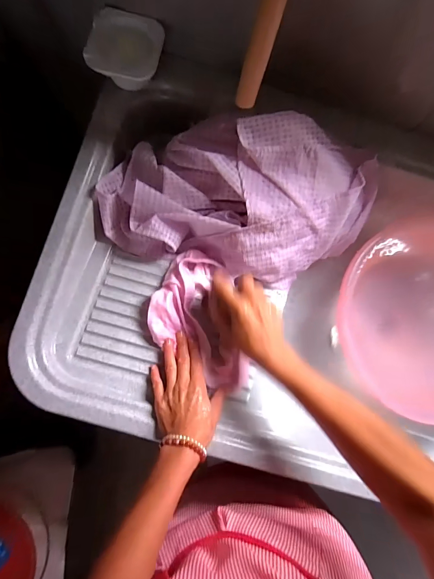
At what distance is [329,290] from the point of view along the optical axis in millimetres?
642

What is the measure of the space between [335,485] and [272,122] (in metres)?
0.488

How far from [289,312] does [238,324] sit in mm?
279

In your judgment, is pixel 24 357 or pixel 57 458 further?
pixel 57 458

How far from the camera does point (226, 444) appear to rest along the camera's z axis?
42.8 cm

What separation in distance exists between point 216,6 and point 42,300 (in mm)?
462

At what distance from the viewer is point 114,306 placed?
49.1 cm

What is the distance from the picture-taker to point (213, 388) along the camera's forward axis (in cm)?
46.6

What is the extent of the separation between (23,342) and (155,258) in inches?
8.66

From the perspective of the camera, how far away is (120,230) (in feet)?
1.653

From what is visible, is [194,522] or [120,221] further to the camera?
[120,221]

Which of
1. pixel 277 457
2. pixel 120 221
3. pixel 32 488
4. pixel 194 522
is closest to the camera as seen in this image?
pixel 194 522

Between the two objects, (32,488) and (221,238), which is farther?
(32,488)

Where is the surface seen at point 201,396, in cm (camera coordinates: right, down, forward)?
(-2.0, 14.3, 42.3)

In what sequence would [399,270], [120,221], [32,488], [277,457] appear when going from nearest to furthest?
[277,457] < [120,221] < [399,270] < [32,488]

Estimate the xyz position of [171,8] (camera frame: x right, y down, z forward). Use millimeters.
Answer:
(-62, -379, 425)

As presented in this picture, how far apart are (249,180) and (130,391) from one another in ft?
1.130

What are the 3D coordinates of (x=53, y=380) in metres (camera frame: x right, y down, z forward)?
(-0.220, 0.123, 0.423)

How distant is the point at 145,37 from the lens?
43.0cm

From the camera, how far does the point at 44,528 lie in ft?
2.612

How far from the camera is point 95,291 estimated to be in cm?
49.2

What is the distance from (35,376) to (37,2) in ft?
1.734

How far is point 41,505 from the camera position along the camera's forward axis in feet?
2.635
